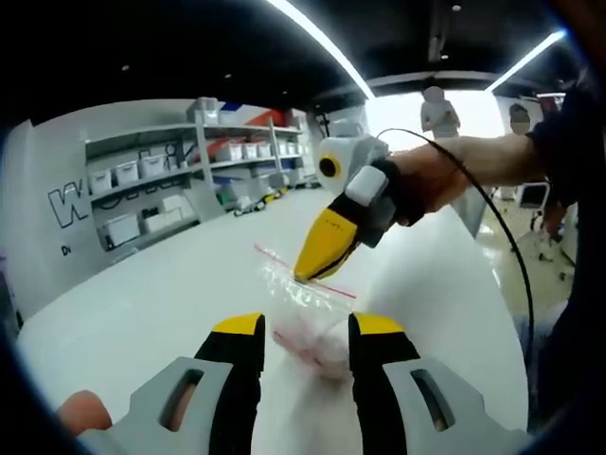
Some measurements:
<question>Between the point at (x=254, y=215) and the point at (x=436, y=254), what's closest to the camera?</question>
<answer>the point at (x=436, y=254)</answer>
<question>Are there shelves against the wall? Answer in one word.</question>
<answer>Yes</answer>
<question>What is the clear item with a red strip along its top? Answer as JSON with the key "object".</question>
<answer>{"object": "plastic zip bag"}</answer>
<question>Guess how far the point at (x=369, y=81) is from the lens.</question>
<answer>about 3.69 meters</answer>
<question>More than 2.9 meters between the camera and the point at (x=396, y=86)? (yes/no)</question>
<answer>yes</answer>
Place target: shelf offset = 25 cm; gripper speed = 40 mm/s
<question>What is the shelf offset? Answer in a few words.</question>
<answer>25 cm</answer>
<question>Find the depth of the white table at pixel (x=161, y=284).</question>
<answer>about 0.36 meters</answer>
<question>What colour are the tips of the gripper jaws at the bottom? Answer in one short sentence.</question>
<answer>The tips of the gripper jaws are yellow.</answer>
